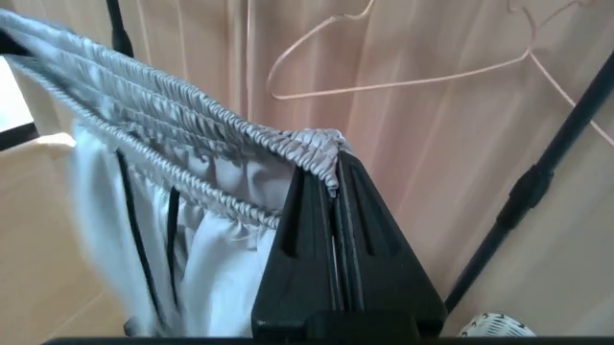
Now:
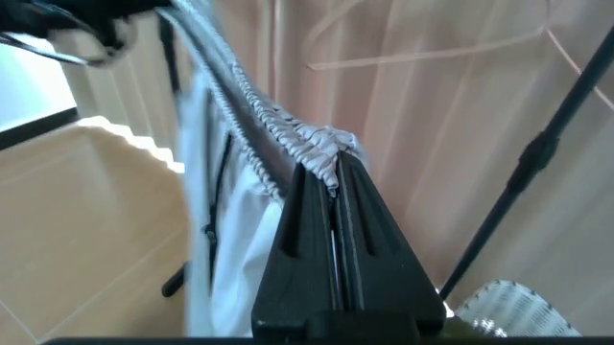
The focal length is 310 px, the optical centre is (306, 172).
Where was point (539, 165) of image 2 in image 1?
[532, 201]
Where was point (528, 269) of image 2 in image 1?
[513, 295]
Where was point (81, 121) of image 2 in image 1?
[39, 138]
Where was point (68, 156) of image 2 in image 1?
[23, 177]
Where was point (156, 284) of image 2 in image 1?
[118, 321]
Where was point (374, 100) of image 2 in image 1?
[352, 122]
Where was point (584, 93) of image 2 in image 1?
[580, 127]
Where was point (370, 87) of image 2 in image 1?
[348, 109]
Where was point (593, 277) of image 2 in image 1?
[578, 302]
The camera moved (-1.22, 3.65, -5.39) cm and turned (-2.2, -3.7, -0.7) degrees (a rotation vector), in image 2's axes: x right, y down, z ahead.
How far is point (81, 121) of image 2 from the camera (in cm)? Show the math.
Same point in image 1: (39, 138)
Lens distortion: too large to triangulate
Depth ≈ 170.2 cm
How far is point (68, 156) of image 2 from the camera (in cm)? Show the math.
Same point in image 1: (23, 177)
Lens distortion: too large to triangulate
Depth ≈ 155.2 cm
